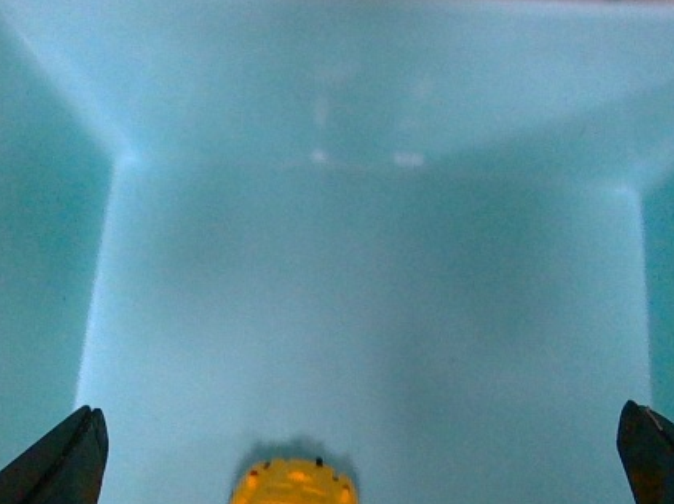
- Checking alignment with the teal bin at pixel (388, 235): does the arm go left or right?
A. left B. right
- B. right
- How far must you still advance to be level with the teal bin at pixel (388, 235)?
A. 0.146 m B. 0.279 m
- A. 0.146 m
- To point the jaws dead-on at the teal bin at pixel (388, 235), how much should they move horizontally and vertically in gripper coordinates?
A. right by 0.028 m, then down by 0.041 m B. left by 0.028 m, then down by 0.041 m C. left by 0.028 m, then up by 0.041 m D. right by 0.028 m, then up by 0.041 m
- A. right by 0.028 m, then down by 0.041 m
